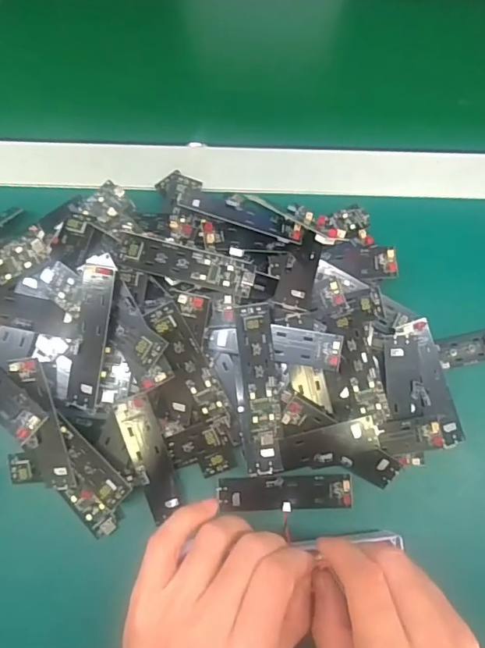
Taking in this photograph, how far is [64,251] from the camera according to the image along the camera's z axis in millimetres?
343

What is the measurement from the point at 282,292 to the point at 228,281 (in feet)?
0.12

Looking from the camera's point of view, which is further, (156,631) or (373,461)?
(373,461)

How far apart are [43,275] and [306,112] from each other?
1.07 m

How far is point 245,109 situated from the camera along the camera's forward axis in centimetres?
128.5

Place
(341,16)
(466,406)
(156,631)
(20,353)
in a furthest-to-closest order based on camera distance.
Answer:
(341,16) > (466,406) > (20,353) > (156,631)

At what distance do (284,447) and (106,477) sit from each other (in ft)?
0.39

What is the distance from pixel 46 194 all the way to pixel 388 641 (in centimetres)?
38.0

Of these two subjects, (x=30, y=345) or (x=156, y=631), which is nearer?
(x=156, y=631)

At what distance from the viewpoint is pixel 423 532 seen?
0.34m

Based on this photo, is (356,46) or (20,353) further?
(356,46)

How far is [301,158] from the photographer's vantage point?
0.42 metres

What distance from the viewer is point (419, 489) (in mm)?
343

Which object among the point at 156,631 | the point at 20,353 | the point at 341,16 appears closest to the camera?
the point at 156,631

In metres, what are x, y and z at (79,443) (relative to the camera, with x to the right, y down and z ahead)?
(-0.107, 0.078, 0.326)

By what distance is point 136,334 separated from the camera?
0.32m

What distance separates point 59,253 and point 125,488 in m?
0.16

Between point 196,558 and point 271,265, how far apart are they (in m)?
0.20

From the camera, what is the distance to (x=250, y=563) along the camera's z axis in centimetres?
25.4

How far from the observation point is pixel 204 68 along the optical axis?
4.267 ft

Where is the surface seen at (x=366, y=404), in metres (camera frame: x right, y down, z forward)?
(0.087, 0.056, 0.346)

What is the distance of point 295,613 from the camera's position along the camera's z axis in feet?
0.89

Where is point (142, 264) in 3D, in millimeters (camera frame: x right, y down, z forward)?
(-67, -40, 330)
